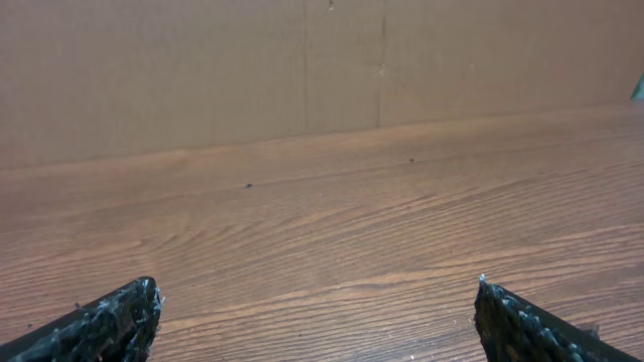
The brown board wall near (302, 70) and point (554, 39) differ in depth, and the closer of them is the brown board wall near (302, 70).
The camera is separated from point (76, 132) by 541mm.
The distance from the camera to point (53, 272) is 334mm.
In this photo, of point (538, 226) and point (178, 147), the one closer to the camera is point (538, 226).
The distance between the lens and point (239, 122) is 600mm.
